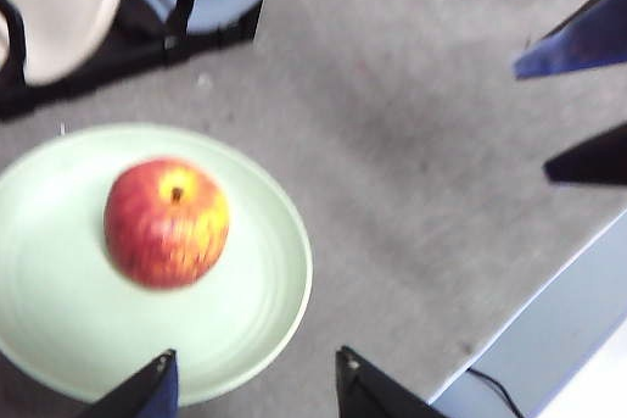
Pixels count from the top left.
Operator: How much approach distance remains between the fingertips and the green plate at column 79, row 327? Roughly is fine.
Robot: around 7 inches
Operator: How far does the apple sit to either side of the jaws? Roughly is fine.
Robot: left by 2 inches
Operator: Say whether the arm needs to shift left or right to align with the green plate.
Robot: left
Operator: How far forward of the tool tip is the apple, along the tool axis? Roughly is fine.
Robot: around 7 inches
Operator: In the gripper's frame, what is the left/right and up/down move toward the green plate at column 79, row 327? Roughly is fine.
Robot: left by 4 inches, then down by 3 inches
